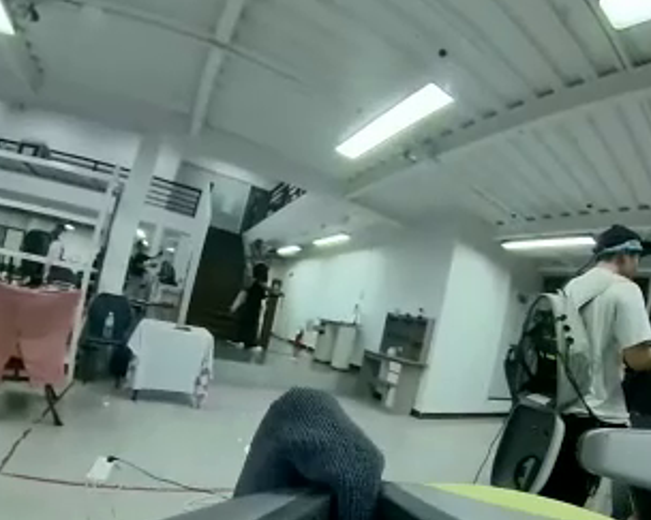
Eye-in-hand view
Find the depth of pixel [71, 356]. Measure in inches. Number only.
97.0
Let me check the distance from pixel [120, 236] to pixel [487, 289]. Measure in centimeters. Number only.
470.1
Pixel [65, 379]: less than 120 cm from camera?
No.
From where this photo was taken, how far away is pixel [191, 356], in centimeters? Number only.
263.6
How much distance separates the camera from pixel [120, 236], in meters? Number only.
3.250
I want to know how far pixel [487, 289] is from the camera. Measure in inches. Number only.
171.5
